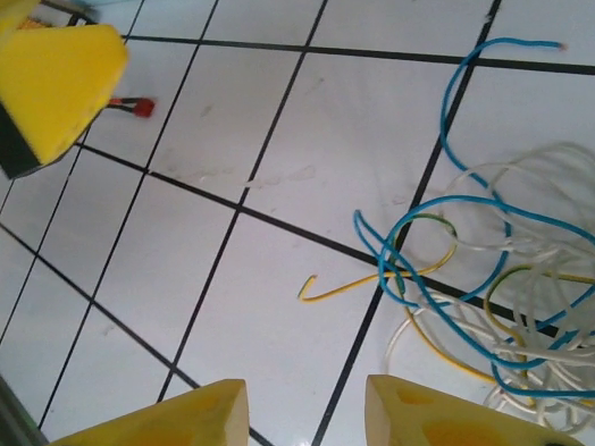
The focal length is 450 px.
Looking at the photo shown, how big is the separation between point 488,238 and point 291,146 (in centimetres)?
11.7

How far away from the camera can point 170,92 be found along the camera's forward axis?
327mm

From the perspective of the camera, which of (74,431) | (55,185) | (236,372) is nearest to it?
(236,372)

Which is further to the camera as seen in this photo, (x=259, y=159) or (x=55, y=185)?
(x=55, y=185)

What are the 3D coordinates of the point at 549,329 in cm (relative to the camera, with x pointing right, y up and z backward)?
(9.0, -3.8, -15.9)

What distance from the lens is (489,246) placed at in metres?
0.178

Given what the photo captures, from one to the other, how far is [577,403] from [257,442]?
13.8 cm

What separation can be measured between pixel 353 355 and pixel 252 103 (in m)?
0.162

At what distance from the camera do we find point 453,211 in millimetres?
190

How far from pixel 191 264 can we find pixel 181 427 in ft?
0.671

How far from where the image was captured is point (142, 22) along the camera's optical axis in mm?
375

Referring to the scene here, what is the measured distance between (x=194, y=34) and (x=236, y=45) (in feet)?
0.161

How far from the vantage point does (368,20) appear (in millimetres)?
243

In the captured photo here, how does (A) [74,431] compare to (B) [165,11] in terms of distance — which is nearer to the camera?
(A) [74,431]

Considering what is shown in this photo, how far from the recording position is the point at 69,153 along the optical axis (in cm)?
38.8

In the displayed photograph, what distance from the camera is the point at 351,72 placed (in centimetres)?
24.0

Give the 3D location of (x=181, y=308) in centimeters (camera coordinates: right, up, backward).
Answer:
(-6.9, -5.1, -26.4)

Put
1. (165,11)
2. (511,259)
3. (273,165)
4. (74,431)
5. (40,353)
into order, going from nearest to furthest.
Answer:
(511,259) < (273,165) < (74,431) < (40,353) < (165,11)

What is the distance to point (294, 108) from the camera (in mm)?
256

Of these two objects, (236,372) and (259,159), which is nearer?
(236,372)

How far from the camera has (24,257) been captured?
387mm

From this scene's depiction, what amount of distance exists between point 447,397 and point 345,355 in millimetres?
125

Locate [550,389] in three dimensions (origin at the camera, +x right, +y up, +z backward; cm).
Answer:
(8.8, -5.8, -15.3)
